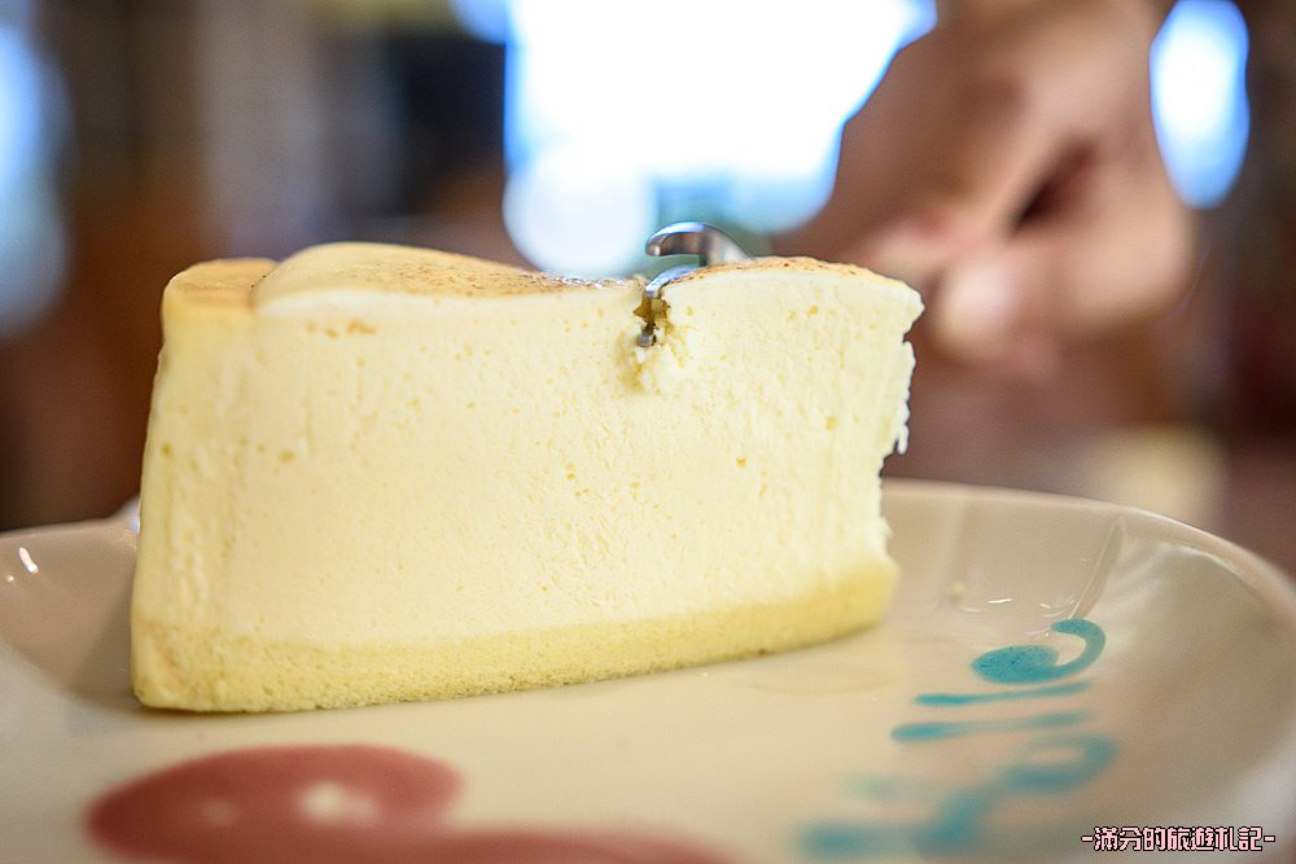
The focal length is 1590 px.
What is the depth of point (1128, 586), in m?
0.195
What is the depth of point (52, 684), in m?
0.183
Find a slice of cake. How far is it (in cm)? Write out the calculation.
Location: (508, 477)
Edge pixels: (145, 509), (903, 432)
Size in the image = sqrt((903 - 145)**2 + (509 - 432)**2) = 762 px
True size ~ 9.0 cm
Depth = focal length * true size / size in the image = 1590 * 9.0 / 762 = 18.8 cm
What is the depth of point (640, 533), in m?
0.194
